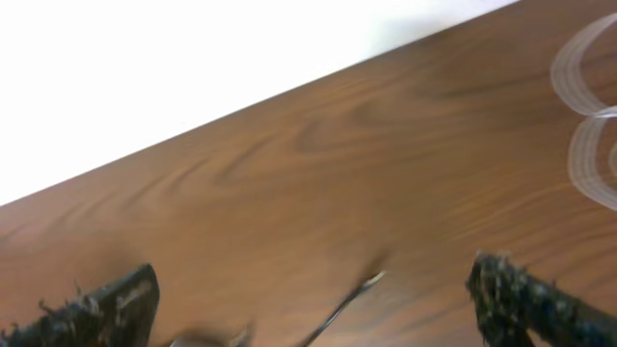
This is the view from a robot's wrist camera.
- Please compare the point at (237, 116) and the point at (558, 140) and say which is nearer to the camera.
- The point at (558, 140).
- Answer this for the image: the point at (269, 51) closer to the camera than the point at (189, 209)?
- Yep.
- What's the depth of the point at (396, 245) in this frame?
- 13.9 in.
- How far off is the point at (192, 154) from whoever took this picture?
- 19.7 in.
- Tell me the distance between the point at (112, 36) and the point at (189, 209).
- 9.9 in.
